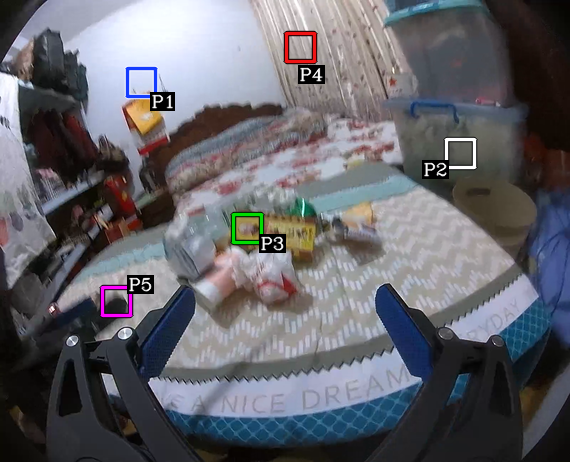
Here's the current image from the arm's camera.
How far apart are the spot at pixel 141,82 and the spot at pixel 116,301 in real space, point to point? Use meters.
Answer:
2.635 meters
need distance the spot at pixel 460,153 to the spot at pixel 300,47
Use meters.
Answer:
1.902 meters
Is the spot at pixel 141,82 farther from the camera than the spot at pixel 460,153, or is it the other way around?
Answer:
the spot at pixel 141,82
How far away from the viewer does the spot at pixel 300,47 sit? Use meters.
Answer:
1.532 meters
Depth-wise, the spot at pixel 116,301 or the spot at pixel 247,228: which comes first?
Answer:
the spot at pixel 116,301
